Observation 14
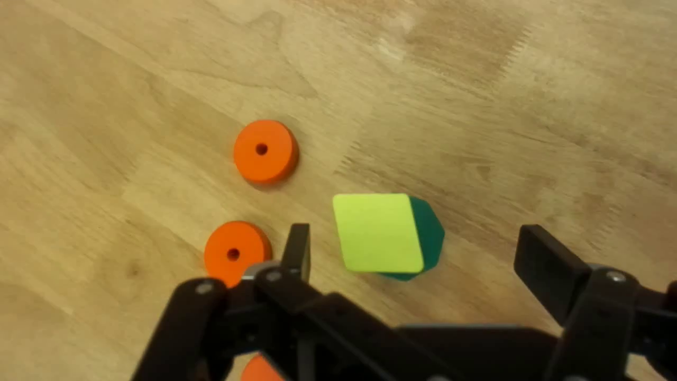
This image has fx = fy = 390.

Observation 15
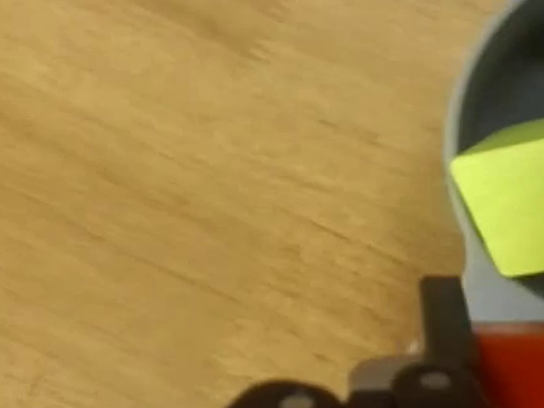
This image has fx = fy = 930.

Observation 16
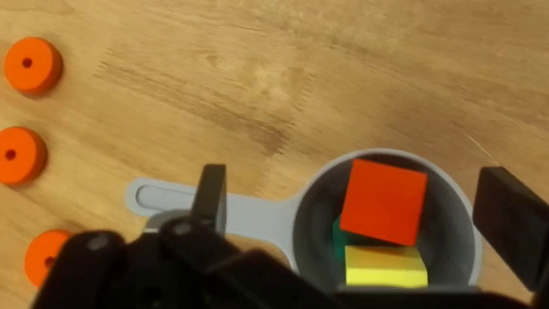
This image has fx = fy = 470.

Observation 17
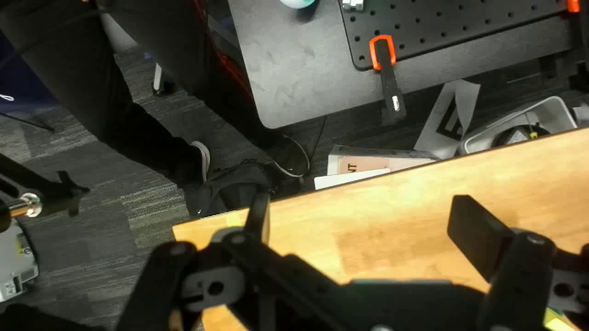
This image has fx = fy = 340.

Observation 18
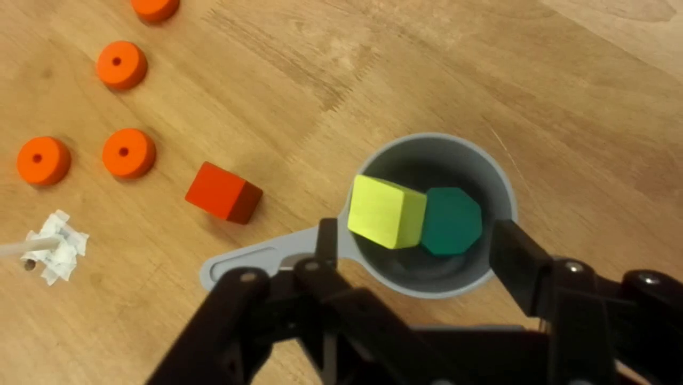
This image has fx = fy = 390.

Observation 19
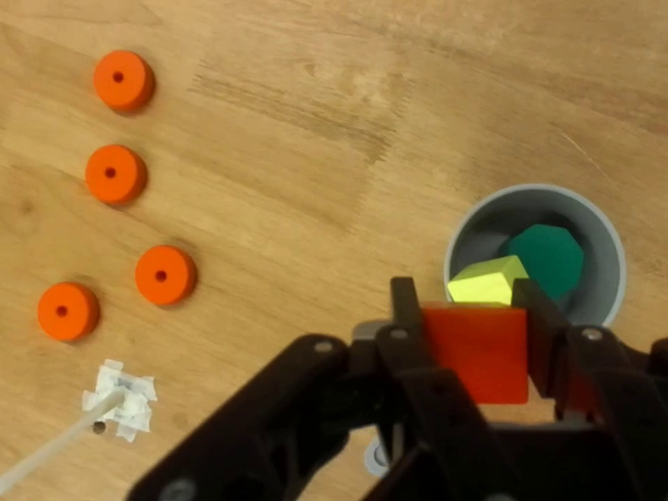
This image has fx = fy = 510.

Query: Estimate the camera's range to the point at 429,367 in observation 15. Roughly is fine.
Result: Roughly 13 cm.
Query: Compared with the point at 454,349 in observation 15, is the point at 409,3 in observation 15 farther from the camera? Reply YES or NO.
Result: YES
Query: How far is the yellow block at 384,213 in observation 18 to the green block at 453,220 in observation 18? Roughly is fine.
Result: 5 cm or so.
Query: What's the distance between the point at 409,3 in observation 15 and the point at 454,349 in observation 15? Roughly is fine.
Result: Close to 15 cm.
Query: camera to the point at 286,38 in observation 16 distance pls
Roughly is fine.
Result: Around 29 cm.
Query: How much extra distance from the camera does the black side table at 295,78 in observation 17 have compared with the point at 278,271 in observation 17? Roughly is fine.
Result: Estimated 44 cm.
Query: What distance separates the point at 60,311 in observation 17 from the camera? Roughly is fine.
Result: It's roughly 161 cm from the lens.
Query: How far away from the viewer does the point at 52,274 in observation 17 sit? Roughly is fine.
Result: Roughly 159 cm from the viewpoint.
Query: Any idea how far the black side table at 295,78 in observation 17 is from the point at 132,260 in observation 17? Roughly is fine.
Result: 134 cm
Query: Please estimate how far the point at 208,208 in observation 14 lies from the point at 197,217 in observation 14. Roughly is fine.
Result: I get 1 cm.
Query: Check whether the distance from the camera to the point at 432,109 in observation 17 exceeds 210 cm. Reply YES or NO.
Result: NO
